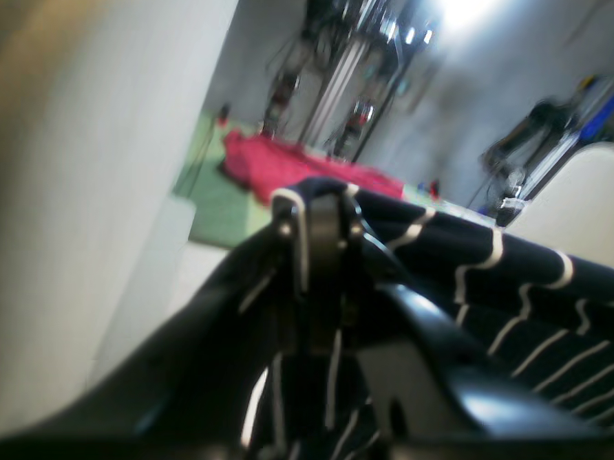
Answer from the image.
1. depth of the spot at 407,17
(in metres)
It's 1.251 metres away.
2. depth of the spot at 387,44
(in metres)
It's 1.292 metres away.
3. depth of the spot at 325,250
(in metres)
It's 0.101 metres away.
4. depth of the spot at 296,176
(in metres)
It's 1.139 metres away.
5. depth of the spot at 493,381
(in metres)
It's 0.057 metres away.
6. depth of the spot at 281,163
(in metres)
It's 1.172 metres away.
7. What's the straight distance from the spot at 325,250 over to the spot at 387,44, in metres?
roughly 1.381 metres
